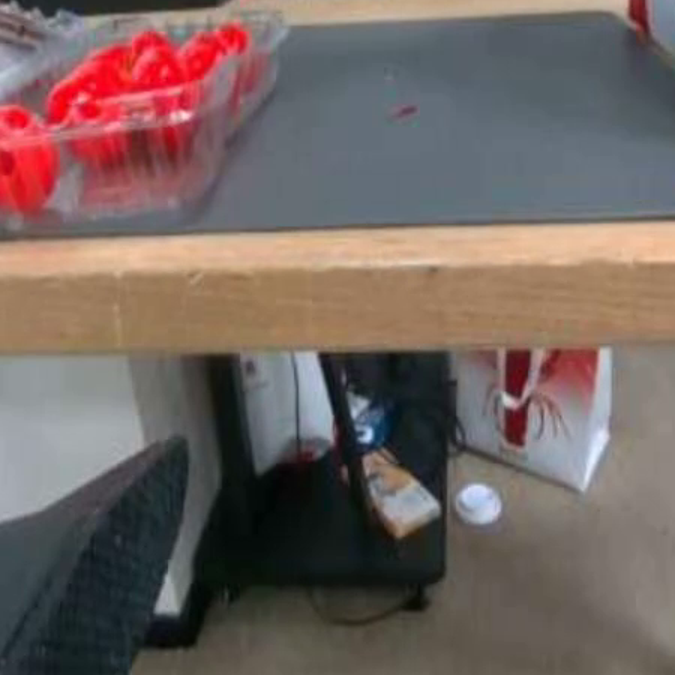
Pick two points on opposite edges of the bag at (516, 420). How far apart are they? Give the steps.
Actual size ≈ 31.0 cm
Opposite edges: (459, 420), (608, 420)
Size in pixels = 608 − 459 = 149 px
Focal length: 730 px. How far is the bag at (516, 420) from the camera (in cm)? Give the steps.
Distance from the camera = focal length × actual size / size in pixels = 730 × 31.0 / 149 = 151.9 cm
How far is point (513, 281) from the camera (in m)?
0.22
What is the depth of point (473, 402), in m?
1.55
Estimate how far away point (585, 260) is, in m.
0.22
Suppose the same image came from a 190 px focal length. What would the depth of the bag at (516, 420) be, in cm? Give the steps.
Distance from the camera = focal length × actual size / size in pixels = 190 × 31.0 / 149 = 39.5 cm
